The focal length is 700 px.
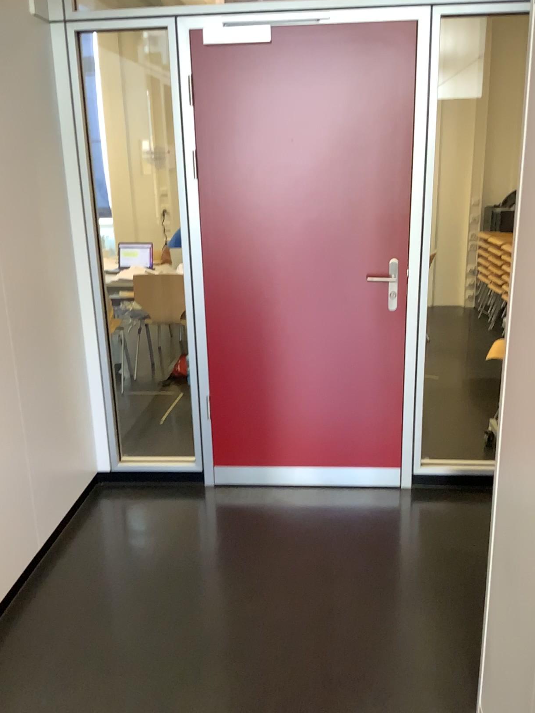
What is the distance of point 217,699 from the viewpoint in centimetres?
211

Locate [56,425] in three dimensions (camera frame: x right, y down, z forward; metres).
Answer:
(-0.91, 0.30, 3.02)

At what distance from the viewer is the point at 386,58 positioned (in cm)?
293

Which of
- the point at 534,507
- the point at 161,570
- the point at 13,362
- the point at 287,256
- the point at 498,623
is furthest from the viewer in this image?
the point at 287,256

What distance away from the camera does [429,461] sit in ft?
12.0

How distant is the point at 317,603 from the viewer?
2568 millimetres

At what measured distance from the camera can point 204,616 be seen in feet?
8.21

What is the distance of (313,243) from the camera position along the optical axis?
3159 millimetres

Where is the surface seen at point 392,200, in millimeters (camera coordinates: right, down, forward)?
(547, -679, 3074)

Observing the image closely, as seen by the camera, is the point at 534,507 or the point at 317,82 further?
the point at 317,82

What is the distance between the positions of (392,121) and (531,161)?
1709mm

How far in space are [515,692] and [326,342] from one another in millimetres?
1941

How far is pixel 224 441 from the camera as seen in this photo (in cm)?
346

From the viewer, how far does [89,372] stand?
342cm

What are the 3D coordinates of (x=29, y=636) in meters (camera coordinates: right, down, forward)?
(-0.83, 0.98, 2.44)

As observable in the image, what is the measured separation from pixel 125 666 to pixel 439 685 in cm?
100

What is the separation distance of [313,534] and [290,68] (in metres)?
1.99

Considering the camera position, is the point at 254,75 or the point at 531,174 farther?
the point at 254,75

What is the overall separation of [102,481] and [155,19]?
217cm

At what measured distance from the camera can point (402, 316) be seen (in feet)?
10.5

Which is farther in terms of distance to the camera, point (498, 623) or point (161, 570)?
point (161, 570)

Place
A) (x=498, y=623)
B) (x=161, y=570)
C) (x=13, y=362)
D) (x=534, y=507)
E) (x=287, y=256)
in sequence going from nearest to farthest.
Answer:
(x=534, y=507) < (x=498, y=623) < (x=13, y=362) < (x=161, y=570) < (x=287, y=256)

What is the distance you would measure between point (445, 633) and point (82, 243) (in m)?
2.26
